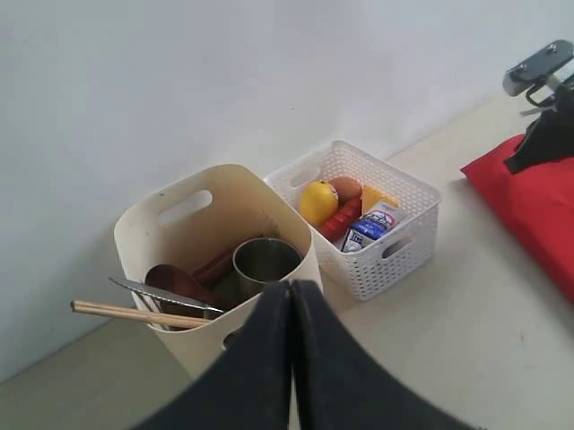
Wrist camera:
How far away does point x=312, y=346 sit from the point where this was shot? Tell me briefly. Answer: That's 8.2 cm.
Out of point x=347, y=322 and point x=467, y=176, which is closer in? Tell me briefly. Answer: The closer one is point x=347, y=322.
Report the depth value at point x=558, y=285. Tell me briefly. Answer: Close to 48.5 cm.
What's the depth to point x=28, y=247? Tell me briefly. Answer: About 50.3 cm.
